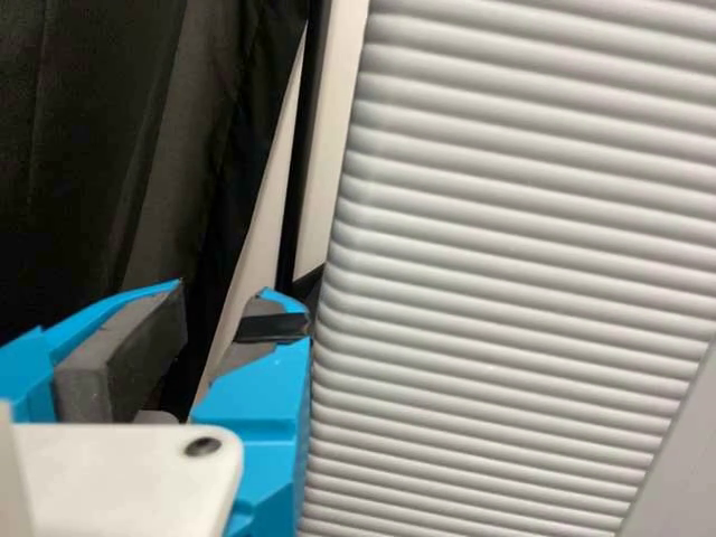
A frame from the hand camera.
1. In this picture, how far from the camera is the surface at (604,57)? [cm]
13.3
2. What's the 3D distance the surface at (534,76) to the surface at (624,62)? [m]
0.023
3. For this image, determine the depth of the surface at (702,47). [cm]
13.1
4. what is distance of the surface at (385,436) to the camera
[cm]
17.7
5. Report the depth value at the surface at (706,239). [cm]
14.9
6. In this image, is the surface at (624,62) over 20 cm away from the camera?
no
